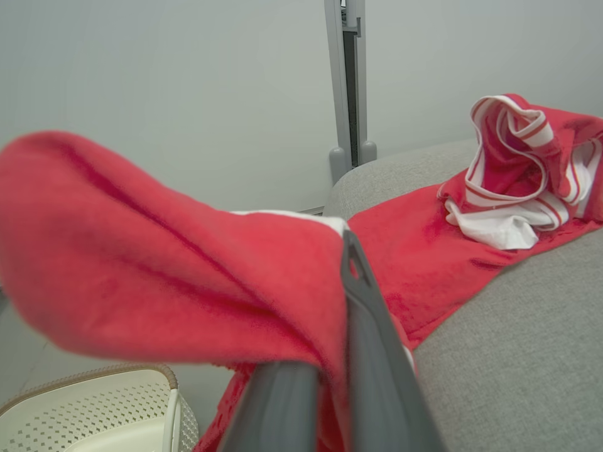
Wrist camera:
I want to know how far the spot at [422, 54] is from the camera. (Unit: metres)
0.615 metres
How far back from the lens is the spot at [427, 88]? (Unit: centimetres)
66.1 centimetres
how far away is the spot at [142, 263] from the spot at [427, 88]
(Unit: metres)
0.745 metres
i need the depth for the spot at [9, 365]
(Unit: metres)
0.688 metres
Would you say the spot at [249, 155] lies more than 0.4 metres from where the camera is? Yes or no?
Yes
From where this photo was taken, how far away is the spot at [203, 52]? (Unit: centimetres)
56.8 centimetres
